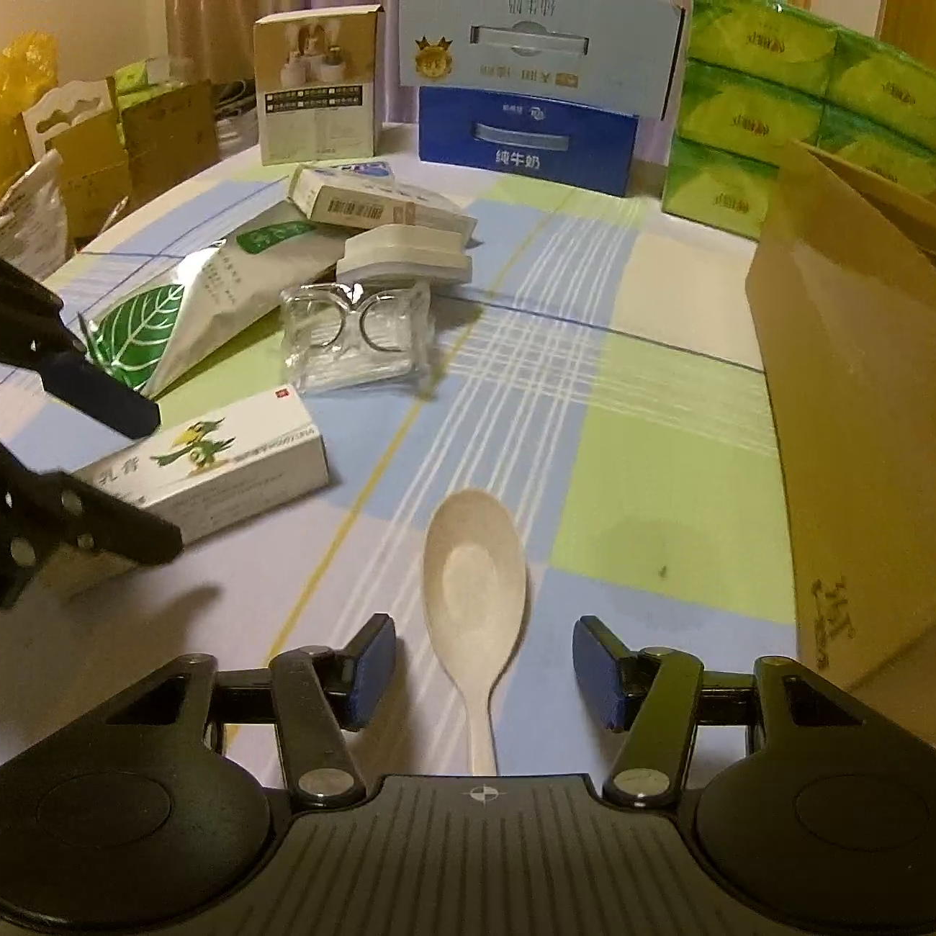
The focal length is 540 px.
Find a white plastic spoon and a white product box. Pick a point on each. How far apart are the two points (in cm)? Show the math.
White plastic spoon: pixel (474, 554), depth ≈ 18.0 cm
White product box: pixel (598, 53), depth ≈ 35.5 cm
Difference in the image plane ≈ 43.4 cm
Depth difference = 35.5 - 18.0 = 17.5 cm
Total distance = √(difference in the image plane² + depth difference²) = √(43.4² + 17.5²) = 46.8 cm
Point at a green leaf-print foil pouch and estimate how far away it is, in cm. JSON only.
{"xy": [162, 330], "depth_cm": 23.5}
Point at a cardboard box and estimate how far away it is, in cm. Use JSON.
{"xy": [314, 60], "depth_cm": 39.9}
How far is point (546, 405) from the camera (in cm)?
25.1
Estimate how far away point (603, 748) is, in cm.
14.9
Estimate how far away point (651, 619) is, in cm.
18.0
